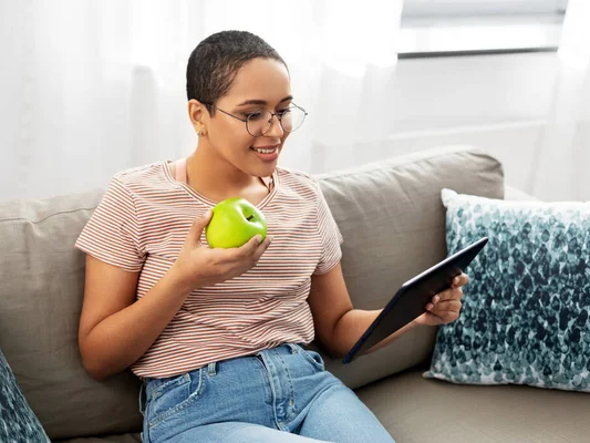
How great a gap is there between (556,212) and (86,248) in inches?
38.1

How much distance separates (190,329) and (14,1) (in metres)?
0.83

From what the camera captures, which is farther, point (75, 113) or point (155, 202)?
point (75, 113)

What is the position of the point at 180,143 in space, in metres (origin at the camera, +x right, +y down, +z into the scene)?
(-0.28, -0.19, 2.01)

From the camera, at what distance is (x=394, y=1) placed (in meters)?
2.18

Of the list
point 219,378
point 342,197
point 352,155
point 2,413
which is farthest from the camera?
point 352,155

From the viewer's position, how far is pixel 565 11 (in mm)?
2668

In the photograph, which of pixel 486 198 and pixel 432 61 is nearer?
pixel 486 198

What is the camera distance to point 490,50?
8.49ft

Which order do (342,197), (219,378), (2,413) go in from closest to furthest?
(2,413) → (219,378) → (342,197)

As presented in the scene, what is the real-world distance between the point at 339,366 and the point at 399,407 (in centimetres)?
15

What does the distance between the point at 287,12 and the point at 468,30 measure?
0.74m

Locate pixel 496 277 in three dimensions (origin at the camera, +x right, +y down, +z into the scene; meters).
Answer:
(0.42, 0.12, 1.73)

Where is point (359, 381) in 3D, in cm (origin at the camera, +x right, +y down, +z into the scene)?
(14, 35, 179)

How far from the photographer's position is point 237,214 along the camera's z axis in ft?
4.24

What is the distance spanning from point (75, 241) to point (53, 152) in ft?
1.46

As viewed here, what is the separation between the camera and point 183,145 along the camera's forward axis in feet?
6.64

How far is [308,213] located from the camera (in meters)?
1.59

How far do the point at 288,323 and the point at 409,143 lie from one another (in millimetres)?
1115

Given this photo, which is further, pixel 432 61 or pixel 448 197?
pixel 432 61

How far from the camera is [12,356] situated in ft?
4.79

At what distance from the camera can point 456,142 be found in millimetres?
2597

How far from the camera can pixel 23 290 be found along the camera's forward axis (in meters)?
1.47
